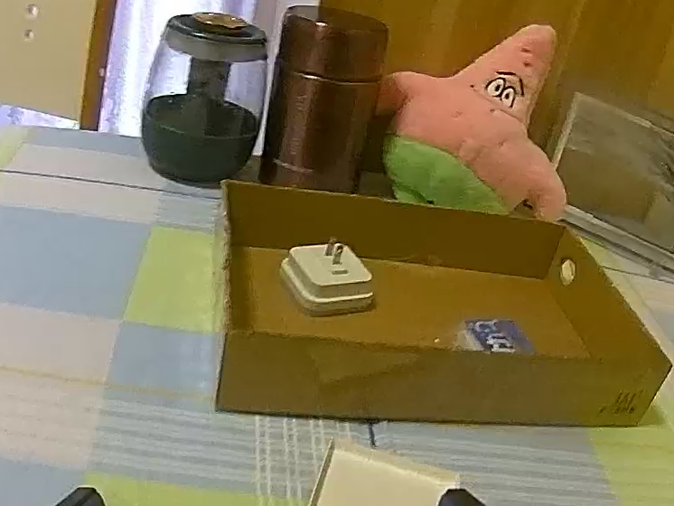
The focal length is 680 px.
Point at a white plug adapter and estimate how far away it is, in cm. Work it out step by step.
Position in the image: (327, 281)
Endpoints: (286, 284), (370, 273)
Size in the image = sqrt((370 - 286)^2 + (284 - 273)^2) = 85 px
Real size ≈ 6.8 cm
Depth = focal length * real size / size in the image = 680 * 6.8 / 85 = 54.4 cm
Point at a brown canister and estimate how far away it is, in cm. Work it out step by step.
Position in the image: (323, 109)
Endpoints: (271, 93), (378, 105)
Size in the image = sqrt((378 - 271)^2 + (105 - 93)^2) = 108 px
Real size ≈ 10.8 cm
Depth = focal length * real size / size in the image = 680 * 10.8 / 108 = 68.0 cm
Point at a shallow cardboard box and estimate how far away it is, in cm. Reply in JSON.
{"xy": [436, 385], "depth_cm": 42.9}
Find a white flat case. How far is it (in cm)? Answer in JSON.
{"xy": [378, 498], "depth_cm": 37.7}
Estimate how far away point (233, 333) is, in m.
0.39
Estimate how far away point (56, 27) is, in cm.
118.6
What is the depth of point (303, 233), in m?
0.59
